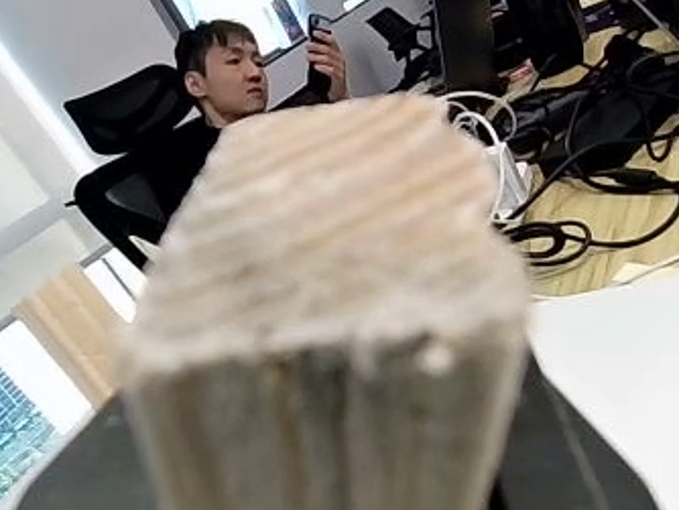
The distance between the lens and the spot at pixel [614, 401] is 36.4 centimeters.
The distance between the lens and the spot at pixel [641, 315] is 41.4 centimeters.
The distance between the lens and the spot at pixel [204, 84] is 139.5 centimeters.
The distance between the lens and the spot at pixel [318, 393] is 5.0 centimeters.
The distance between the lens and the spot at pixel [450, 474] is 5.4 centimeters.
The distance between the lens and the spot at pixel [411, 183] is 6.4 centimeters.
